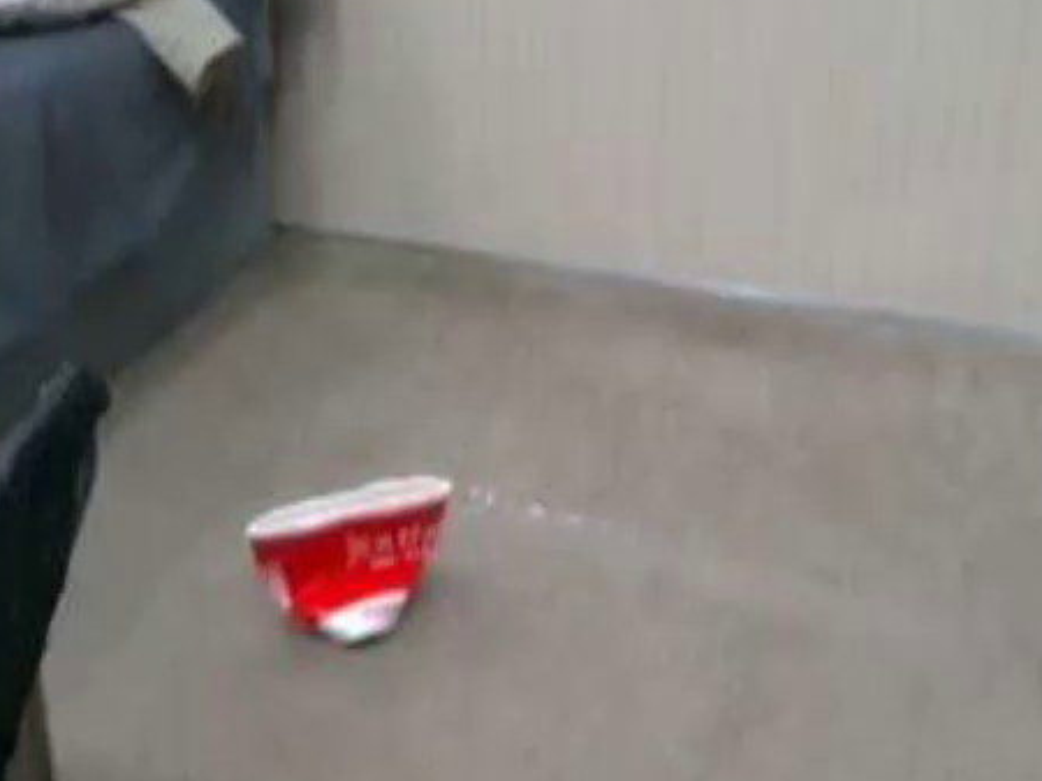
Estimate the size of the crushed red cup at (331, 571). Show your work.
True size ≈ 13.3 cm
Edges: (269, 588), (435, 545)
Size in the image = sqrt((435 - 269)^2 + (588 - 545)^2) = 171 px
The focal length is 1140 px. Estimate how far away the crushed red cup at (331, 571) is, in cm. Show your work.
Depth = focal length * true size / size in the image = 1140 * 13.3 / 171 = 88.7 cm
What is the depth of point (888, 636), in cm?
87.4
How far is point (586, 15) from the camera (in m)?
1.283
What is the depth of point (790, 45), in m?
1.218
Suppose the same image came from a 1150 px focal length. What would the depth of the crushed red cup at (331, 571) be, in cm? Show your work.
Depth = focal length * true size / size in the image = 1150 * 13.3 / 171 = 89.4 cm
